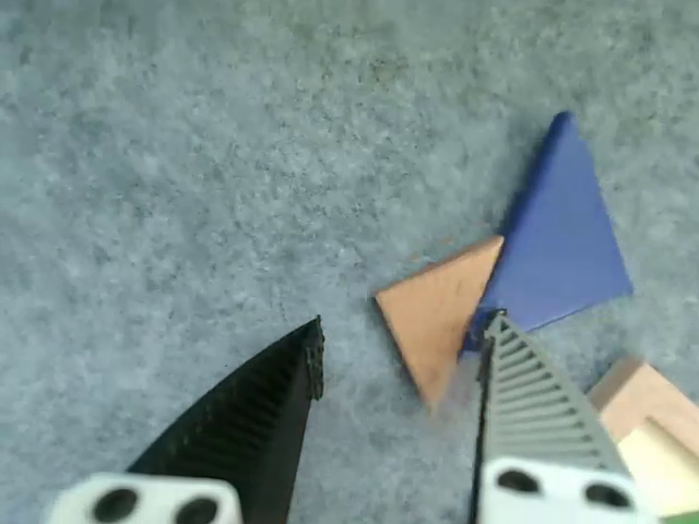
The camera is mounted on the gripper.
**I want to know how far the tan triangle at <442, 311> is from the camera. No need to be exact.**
13 centimetres.

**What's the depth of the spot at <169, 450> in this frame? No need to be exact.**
8 centimetres.

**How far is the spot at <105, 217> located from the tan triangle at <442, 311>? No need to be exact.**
9 centimetres.

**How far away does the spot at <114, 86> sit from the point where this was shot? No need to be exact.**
12 centimetres.

